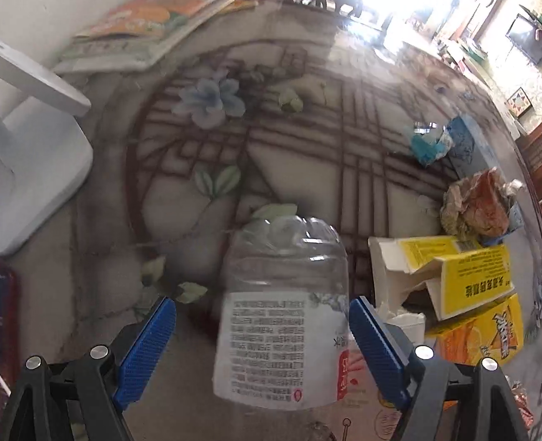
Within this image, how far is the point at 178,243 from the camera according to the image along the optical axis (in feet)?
0.532

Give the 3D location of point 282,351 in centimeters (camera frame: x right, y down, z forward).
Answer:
(0.5, 5.2, 9.3)

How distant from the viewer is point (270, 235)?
11.9 centimetres

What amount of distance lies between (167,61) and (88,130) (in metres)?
0.129

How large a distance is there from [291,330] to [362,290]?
0.092 m

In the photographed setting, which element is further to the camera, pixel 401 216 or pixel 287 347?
pixel 401 216

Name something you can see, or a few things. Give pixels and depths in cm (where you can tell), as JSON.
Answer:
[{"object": "clear bottle", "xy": [284, 311]}, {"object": "table", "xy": [305, 110], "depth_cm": 23.7}, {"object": "yellow boxes", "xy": [472, 286], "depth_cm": 13.3}]

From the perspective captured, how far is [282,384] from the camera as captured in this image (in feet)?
0.285

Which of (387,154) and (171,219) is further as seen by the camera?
(387,154)

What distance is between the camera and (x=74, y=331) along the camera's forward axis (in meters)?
0.123

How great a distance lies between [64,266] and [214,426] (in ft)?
0.490

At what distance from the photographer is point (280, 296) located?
10.4 centimetres

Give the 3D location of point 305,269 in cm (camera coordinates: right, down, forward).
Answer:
(1.5, 2.1, 10.9)

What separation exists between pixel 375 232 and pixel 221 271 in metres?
0.120

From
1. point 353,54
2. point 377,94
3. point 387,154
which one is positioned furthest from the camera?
point 353,54

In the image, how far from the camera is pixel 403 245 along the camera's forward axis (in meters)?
0.171

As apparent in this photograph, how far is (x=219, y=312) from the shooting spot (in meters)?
0.148

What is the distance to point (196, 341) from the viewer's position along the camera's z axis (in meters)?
0.138
